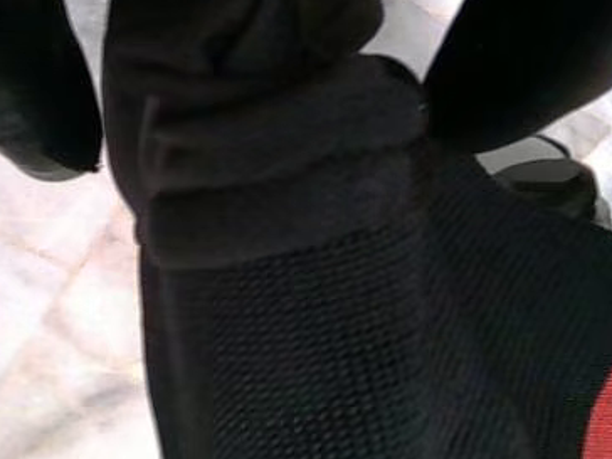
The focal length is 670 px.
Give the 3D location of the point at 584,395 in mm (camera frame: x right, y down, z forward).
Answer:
(49, 29, 130)

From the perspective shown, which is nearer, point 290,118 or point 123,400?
point 290,118

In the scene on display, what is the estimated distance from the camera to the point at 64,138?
8.6cm

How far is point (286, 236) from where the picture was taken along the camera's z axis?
0.07 meters

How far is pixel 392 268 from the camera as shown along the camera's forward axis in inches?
2.98

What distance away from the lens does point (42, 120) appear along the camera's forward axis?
80mm

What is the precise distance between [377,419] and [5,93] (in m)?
0.06

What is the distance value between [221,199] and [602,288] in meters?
0.09

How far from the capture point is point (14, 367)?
0.94 m

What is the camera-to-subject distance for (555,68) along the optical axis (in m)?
0.08

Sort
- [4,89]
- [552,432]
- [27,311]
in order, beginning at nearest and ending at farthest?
[4,89] → [552,432] → [27,311]

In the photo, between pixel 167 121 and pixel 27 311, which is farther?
pixel 27 311

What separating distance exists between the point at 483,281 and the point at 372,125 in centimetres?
6.0

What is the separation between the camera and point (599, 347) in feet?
0.44

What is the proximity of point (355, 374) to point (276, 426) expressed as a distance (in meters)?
0.01

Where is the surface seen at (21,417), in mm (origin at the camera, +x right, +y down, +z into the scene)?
(-428, 284, 984)

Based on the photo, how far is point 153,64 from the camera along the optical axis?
0.08m

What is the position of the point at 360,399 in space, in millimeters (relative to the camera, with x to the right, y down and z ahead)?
(6, 18, 76)

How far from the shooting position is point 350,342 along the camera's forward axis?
0.248ft

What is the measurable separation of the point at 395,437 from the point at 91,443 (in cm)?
105.0

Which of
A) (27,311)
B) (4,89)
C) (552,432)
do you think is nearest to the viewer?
(4,89)

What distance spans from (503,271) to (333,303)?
6.1 centimetres

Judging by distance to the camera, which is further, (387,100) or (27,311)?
(27,311)
